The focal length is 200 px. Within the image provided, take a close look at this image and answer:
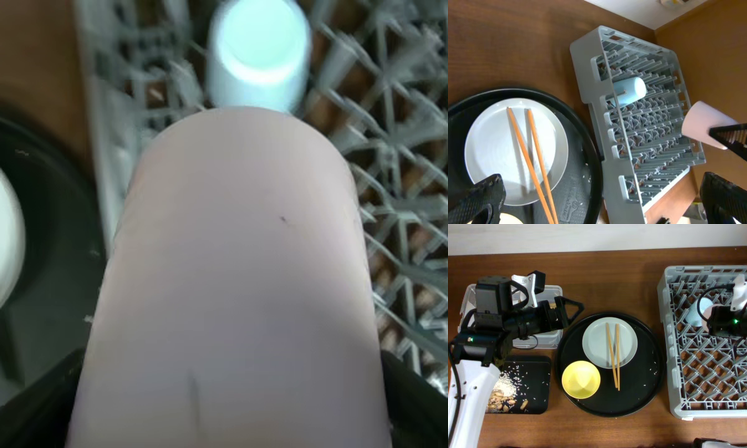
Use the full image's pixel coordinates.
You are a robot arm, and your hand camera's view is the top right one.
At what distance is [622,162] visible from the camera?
1.500 feet

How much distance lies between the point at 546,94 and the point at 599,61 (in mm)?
156

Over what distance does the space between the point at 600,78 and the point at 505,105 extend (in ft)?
0.734

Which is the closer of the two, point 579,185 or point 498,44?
point 498,44

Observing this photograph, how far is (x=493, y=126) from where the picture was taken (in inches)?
13.88

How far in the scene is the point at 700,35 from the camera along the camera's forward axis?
0.853 metres

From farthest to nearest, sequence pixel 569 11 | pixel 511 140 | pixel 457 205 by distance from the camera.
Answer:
pixel 569 11 → pixel 511 140 → pixel 457 205

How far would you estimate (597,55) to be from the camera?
48.1 cm

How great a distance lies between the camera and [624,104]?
0.548 m

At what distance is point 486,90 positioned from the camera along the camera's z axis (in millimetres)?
343

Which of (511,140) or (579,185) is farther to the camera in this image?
(579,185)

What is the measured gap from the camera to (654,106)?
2.365ft

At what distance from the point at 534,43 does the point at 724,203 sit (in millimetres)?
474

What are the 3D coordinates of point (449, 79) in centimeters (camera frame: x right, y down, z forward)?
(-23.7, -5.1, 32.8)

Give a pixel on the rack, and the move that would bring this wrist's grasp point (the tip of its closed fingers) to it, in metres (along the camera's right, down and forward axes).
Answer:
[654,143], offset (0.191, 0.072, 0.583)

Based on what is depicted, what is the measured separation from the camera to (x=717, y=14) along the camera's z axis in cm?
80.4

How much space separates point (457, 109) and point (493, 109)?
5.0 centimetres

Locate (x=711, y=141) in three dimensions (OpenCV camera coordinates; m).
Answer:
(0.220, 0.057, 0.379)

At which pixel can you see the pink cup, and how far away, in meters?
(706, 124), 0.378 meters
